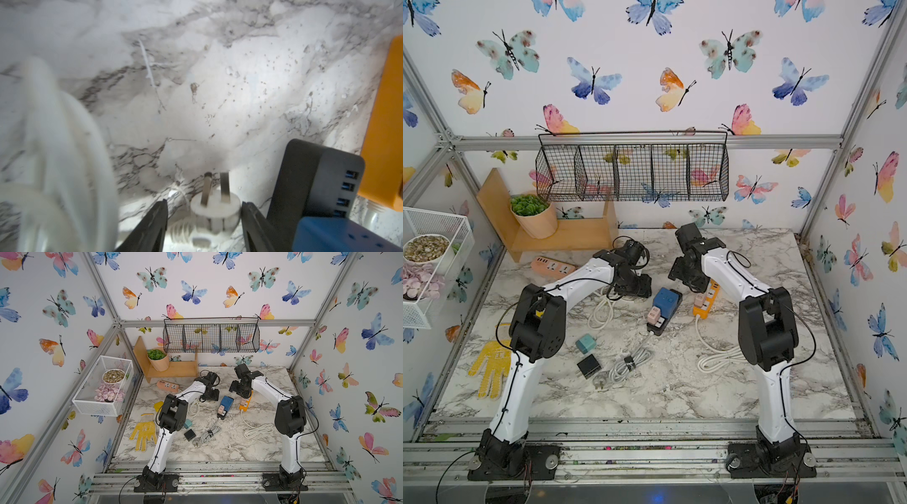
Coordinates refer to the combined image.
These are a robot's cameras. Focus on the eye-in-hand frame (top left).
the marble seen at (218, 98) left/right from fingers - right by 1.2 centimeters
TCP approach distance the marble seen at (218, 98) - 4.9 centimeters
